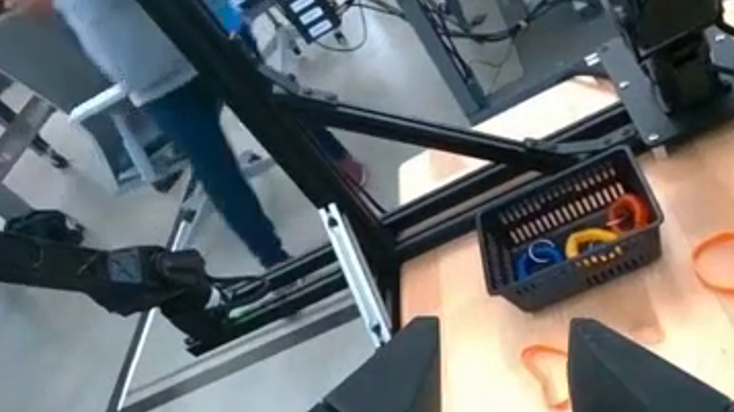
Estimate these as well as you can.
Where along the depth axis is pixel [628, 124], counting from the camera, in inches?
I'd estimate 26.9 in.

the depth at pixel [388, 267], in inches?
Maybe 29.2 in.

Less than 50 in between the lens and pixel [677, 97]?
yep

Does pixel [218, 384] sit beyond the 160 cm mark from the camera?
yep

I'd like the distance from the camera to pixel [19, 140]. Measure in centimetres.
Roughly 444.9 cm.

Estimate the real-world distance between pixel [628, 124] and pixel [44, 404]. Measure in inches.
Best guess: 112.9 in.

